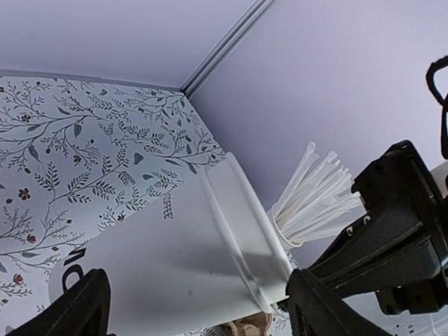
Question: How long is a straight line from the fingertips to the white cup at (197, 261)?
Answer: 1.2 cm

